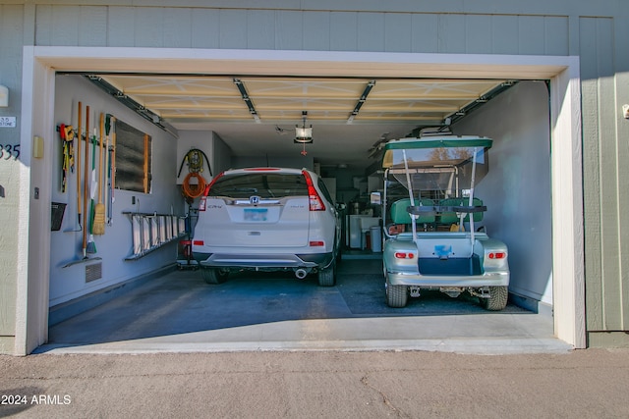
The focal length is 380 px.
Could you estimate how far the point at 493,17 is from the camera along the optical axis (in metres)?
3.48

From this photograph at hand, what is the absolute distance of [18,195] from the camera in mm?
3209

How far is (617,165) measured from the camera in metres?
3.42

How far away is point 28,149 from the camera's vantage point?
3211 mm

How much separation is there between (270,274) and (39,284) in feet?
13.0

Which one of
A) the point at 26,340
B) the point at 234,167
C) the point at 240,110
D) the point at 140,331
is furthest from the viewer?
the point at 234,167

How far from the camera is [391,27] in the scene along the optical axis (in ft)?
11.4

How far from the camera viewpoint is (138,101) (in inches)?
225

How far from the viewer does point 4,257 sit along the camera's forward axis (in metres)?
3.20

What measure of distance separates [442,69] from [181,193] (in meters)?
6.23

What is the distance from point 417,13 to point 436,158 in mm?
2213

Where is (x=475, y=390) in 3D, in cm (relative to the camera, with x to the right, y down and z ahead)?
(110, 124, 264)

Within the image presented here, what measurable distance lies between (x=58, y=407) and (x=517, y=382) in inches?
121

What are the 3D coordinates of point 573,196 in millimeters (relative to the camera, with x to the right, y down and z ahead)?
(2292, -113, 3406)

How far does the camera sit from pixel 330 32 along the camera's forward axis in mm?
3426

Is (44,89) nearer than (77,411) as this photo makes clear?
No

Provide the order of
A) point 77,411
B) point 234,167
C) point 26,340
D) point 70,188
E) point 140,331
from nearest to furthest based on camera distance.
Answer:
point 77,411, point 26,340, point 140,331, point 70,188, point 234,167

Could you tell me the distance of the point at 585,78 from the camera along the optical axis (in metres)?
3.47

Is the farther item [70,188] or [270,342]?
[70,188]

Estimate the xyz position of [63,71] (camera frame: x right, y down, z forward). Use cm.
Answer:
(-231, -128, 355)

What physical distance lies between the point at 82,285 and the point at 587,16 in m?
5.97

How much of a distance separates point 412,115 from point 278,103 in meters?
2.34

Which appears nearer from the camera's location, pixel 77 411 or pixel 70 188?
pixel 77 411
